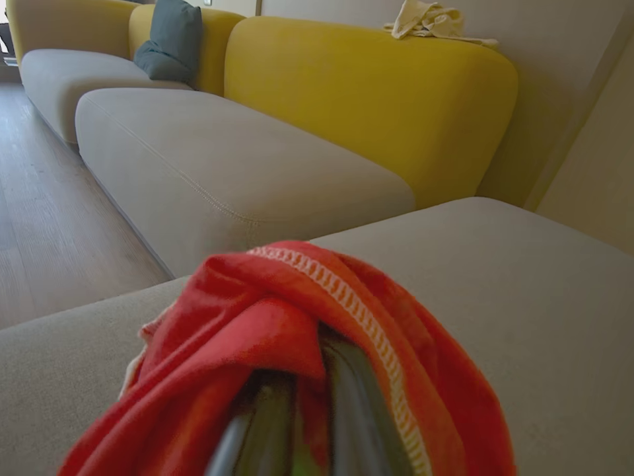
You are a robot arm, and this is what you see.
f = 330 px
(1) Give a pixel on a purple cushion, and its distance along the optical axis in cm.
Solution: Not in the image.
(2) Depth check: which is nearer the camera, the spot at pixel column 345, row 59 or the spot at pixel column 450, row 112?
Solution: spot at pixel column 450, row 112
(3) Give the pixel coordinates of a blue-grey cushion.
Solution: column 175, row 40
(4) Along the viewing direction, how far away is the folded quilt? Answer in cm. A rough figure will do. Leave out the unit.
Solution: No folded quilt visible.
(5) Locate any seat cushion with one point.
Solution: column 547, row 318
